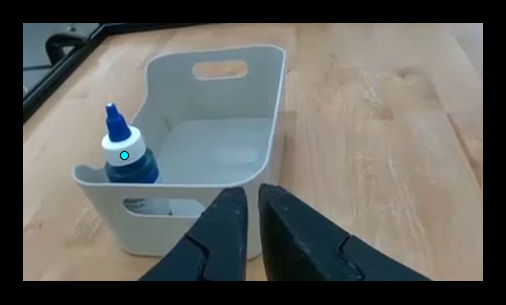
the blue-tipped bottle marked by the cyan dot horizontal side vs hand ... left
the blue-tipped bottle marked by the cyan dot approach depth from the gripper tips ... 156 millimetres
